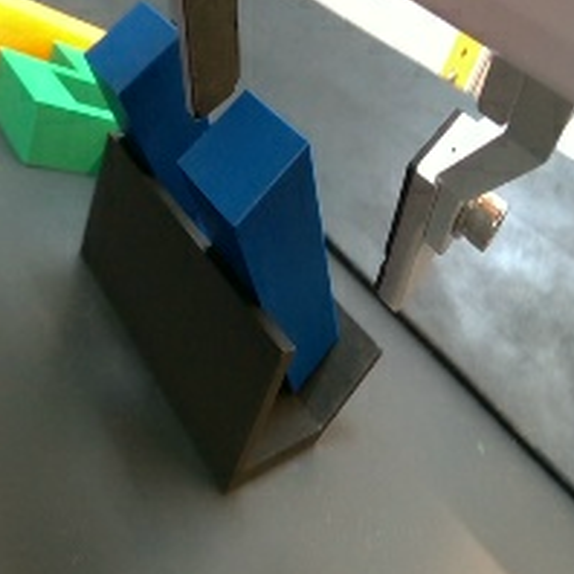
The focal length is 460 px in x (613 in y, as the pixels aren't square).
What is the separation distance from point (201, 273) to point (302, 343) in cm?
5.2

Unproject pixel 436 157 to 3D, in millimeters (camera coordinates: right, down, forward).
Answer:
(33, -22, 102)

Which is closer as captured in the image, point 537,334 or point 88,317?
point 88,317

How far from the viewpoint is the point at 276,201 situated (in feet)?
0.444

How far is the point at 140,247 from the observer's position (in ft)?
0.608

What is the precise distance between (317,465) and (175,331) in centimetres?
7.5

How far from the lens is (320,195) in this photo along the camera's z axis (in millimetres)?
424

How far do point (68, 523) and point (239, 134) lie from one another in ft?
0.322

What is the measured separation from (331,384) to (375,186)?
0.791 ft

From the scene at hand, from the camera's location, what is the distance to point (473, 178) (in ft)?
0.314

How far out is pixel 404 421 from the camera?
261mm

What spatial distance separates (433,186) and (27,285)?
16.2cm

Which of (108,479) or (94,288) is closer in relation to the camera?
(108,479)

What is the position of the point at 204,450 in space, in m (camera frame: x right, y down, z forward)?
(-0.030, 0.045, 0.165)

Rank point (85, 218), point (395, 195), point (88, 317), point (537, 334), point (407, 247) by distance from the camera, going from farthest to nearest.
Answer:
point (395, 195), point (537, 334), point (85, 218), point (88, 317), point (407, 247)

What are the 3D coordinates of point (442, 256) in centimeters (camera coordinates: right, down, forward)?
(12.8, -1.9, 38.1)

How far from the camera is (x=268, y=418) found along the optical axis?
0.623 feet

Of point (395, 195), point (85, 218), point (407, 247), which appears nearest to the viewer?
point (407, 247)

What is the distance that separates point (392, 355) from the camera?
31.8 centimetres

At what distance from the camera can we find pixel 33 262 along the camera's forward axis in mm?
194

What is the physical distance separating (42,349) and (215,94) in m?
0.095

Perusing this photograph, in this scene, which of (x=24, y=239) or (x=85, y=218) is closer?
(x=24, y=239)

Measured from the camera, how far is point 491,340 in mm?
346
